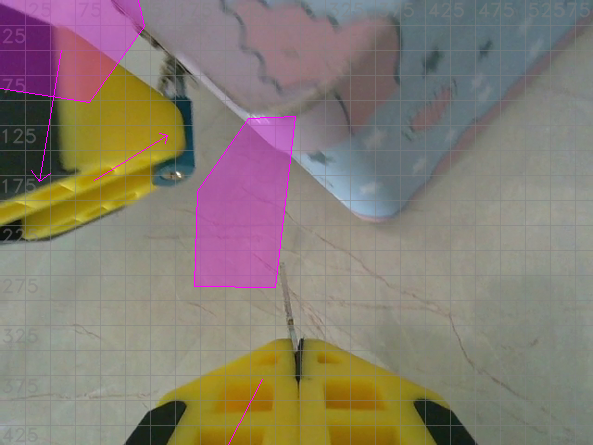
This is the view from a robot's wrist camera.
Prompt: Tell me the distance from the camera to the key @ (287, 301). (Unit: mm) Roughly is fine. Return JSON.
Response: {"value_mm": 150}

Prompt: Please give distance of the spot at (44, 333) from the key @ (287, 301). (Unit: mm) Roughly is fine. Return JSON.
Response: {"value_mm": 184}

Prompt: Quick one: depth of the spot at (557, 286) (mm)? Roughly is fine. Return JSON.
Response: {"value_mm": 106}

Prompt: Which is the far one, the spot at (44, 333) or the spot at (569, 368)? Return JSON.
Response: {"value": "spot at (44, 333)"}

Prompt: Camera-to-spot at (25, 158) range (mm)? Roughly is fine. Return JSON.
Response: {"value_mm": 81}

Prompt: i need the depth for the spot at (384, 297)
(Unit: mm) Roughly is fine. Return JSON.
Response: {"value_mm": 131}

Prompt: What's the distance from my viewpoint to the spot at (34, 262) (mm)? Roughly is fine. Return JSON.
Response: {"value_mm": 260}

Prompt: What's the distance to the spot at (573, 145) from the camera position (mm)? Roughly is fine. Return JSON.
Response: {"value_mm": 112}

